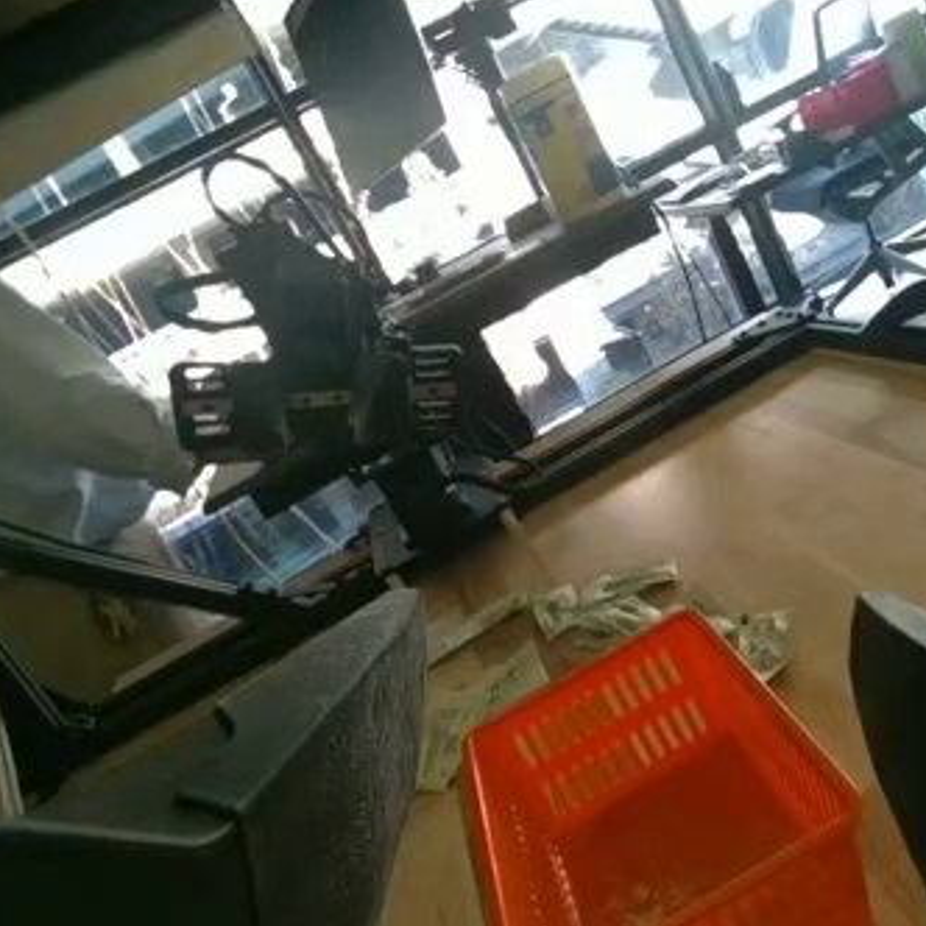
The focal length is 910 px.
the orange bin at <656, 799> distance from fingertips: 28 cm
